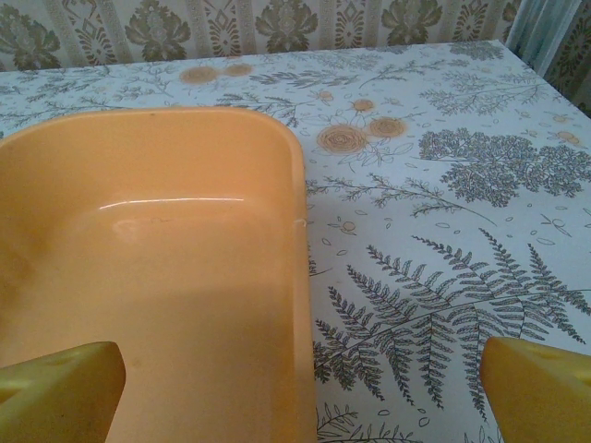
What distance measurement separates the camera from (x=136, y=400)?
157mm

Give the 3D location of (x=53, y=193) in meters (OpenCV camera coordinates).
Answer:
(-0.140, -0.016, 0.204)

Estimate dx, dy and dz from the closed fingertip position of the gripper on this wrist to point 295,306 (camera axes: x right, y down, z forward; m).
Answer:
(-0.002, -0.008, 0.023)

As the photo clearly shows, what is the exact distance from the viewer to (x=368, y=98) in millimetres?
330

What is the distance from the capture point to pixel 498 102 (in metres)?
0.321

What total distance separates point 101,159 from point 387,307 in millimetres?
182

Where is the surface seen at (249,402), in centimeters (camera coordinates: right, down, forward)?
(-2.1, 7.9, 15.5)

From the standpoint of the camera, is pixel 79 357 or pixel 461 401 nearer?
pixel 79 357

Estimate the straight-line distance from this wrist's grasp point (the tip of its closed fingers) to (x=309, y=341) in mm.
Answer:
16

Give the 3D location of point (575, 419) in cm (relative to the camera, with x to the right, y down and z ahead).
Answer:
(5.0, 3.6, 6.4)

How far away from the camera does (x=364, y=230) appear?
22.4 centimetres

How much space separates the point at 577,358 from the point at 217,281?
158 millimetres

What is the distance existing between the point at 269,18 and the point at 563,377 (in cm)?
41.7

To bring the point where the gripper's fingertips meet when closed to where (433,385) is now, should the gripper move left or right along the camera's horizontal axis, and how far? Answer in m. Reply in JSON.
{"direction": "right", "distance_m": 0.060}

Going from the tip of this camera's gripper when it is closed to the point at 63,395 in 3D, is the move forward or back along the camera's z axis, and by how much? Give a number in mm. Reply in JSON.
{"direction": "back", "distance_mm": 21}

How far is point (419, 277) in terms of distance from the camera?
0.200 metres

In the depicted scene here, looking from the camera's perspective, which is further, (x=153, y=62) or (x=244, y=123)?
(x=153, y=62)

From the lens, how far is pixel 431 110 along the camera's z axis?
0.314 m

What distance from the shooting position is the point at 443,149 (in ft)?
0.907

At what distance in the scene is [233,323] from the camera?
0.179 metres

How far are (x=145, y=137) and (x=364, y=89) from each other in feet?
0.709

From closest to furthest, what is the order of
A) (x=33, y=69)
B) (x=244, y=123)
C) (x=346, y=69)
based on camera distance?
(x=244, y=123), (x=346, y=69), (x=33, y=69)

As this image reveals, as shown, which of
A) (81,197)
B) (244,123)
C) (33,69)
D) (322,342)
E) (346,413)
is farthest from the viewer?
(33,69)

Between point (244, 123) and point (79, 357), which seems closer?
point (79, 357)

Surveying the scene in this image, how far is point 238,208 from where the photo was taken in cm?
22.5

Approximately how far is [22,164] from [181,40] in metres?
0.271

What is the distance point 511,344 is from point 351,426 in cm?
9.4
